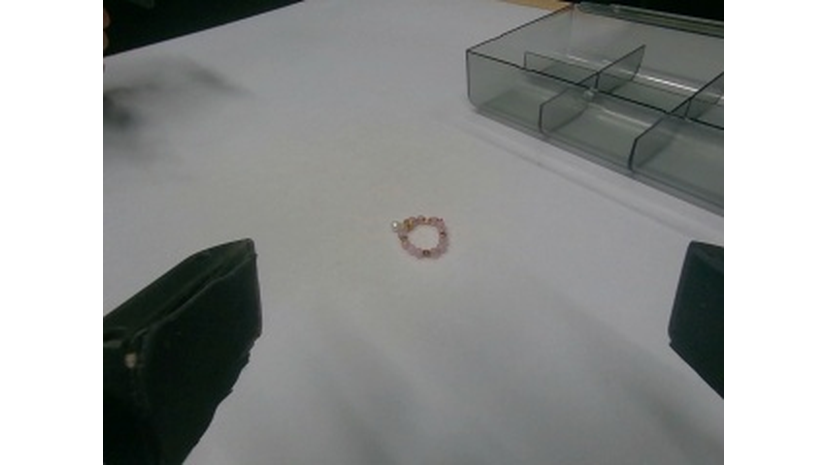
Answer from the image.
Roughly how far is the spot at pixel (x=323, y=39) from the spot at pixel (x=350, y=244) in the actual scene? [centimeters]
32.0 cm or so.
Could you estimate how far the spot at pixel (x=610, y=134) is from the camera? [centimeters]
Maybe 22.5 cm.
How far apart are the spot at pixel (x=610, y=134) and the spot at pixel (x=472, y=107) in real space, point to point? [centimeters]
About 11.1 cm apart.
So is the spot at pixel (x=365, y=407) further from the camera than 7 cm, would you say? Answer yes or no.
yes
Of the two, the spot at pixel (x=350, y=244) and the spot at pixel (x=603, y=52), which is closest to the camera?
Should be the spot at pixel (x=350, y=244).
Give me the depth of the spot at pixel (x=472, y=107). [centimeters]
Close to 30.8 cm.
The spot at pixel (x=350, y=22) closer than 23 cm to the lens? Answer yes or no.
no
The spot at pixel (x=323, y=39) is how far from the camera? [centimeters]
Maybe 44.7 cm.
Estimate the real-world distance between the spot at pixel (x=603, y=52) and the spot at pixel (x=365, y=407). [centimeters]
About 31.3 cm, straight-line.
